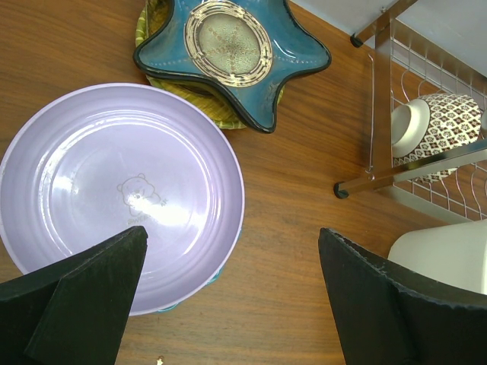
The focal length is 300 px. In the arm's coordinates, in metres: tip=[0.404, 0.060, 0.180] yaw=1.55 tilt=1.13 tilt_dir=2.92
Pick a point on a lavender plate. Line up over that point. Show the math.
Lavender plate: pixel (114, 157)
Where the gripper would land: (174, 246)
Gap right in the image ≈ -0.061 m
Gap up in the image ≈ 0.077 m
Image right, in the arm's axes = (cos(yaw), sin(yaw)) = (cos(1.55), sin(1.55)) = (0.021, 1.000)
Image up, in the arm's axes = (-sin(yaw), cos(yaw)) = (-1.000, 0.021)
Move = gap right × image right + gap up × image up = -0.061 × (0.021, 1.000) + 0.077 × (-1.000, 0.021) = (-0.078, -0.059) m
Goal = tip + move = (0.404, 0.060) + (-0.078, -0.059) = (0.326, 0.001) m
Length of the move = √((-0.078)² + (-0.059)²) = 0.098 m
Lined up before moving (within 0.02 m)? 0.098 ≥ 0.02, so no
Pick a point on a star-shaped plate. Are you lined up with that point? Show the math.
Star-shaped plate: pixel (240, 49)
Where the gripper would land: (174, 246)
Gap right in the image ≈ 0.055 m
Gap up in the image ≈ 0.218 m
Image right, in the arm's axes = (cos(yaw), sin(yaw)) = (cos(1.55), sin(1.55)) = (0.021, 1.000)
Image up, in the arm's axes = (-sin(yaw), cos(yaw)) = (-1.000, 0.021)
Move = gap right × image right + gap up × image up = 0.055 × (0.021, 1.000) + 0.218 × (-1.000, 0.021) = (-0.217, 0.060) m
Goal = tip + move = (0.404, 0.060) + (-0.217, 0.060) = (0.187, 0.120) m
Length of the move = √((-0.217)² + 0.060²) = 0.225 m
Lined up (within 0.02 m)? 0.225 ≥ 0.02, so no
